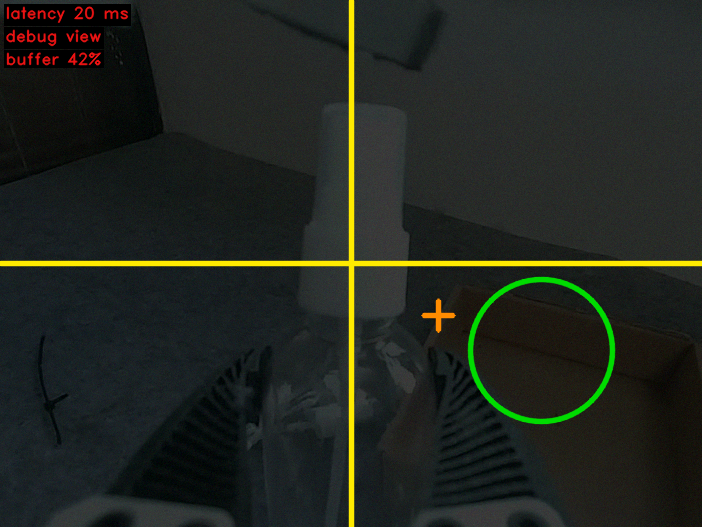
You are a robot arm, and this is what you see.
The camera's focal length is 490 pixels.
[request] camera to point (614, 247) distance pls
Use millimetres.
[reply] ~444 mm
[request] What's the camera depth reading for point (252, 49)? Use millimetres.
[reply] ~579 mm
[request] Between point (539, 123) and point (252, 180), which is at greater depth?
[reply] point (252, 180)
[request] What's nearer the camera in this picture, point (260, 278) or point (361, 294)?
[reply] point (361, 294)
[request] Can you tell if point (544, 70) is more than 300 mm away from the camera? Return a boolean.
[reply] true
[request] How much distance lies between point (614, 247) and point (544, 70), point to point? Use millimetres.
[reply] ~167 mm
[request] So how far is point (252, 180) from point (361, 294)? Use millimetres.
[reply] ~531 mm
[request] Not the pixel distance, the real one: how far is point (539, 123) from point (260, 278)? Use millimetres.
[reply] ~278 mm
